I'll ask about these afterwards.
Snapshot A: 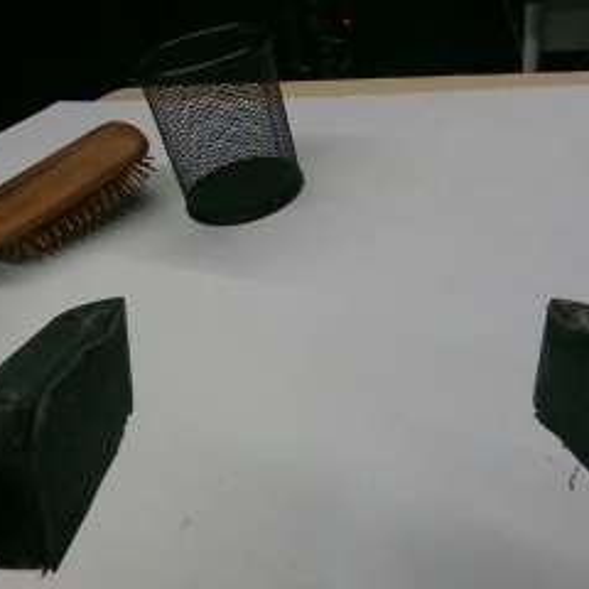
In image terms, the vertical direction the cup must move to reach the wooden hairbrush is down.
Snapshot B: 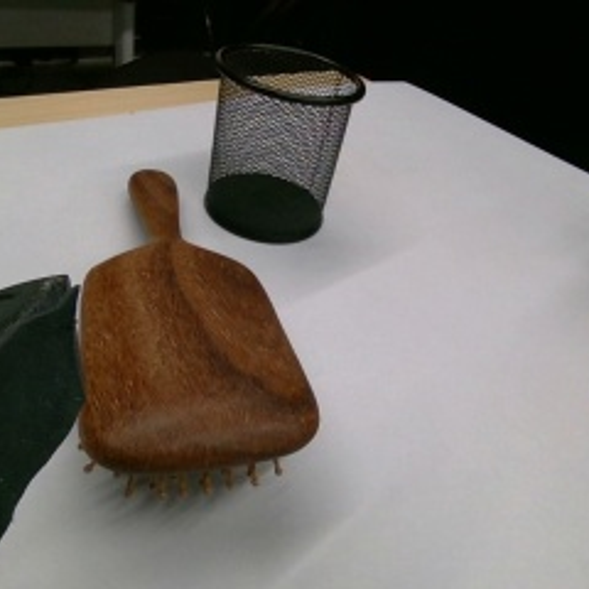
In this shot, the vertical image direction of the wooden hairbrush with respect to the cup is down.
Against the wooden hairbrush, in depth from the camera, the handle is farther.
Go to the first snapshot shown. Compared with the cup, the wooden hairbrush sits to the left in the photo.
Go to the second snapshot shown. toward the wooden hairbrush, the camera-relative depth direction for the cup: closer
